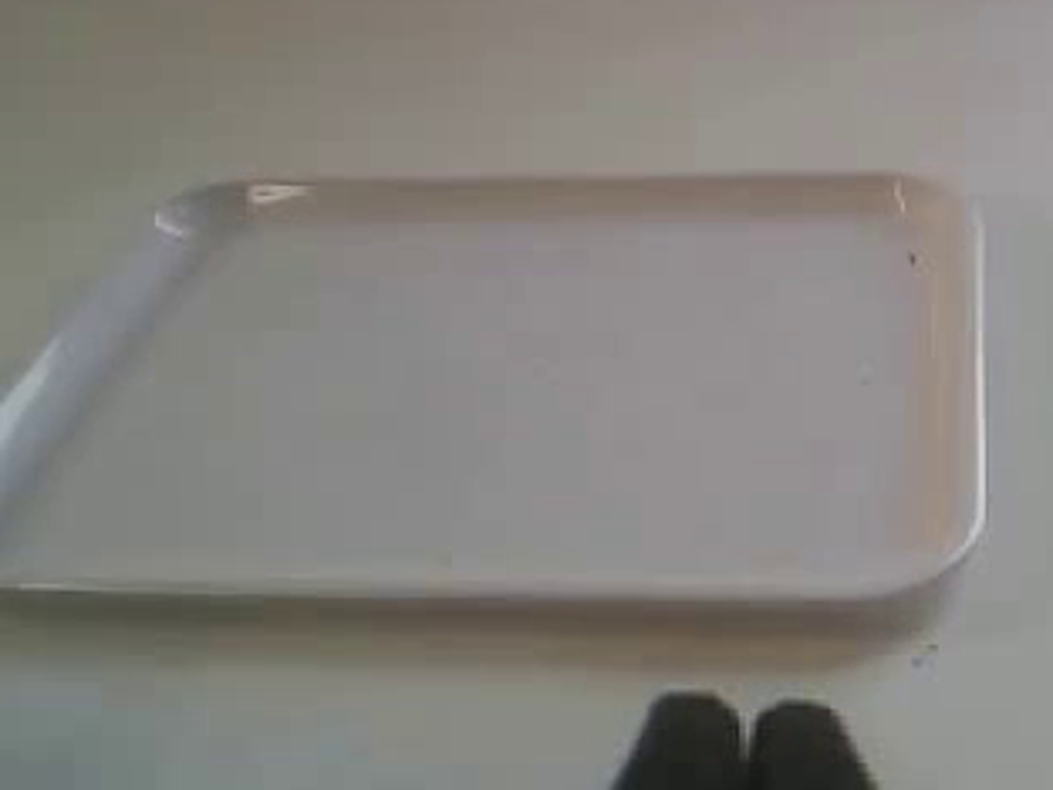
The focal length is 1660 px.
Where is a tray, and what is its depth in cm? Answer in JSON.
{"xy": [406, 389], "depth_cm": 46.4}
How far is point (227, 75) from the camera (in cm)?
65.4
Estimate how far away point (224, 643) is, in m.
0.389
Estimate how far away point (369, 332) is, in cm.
49.0
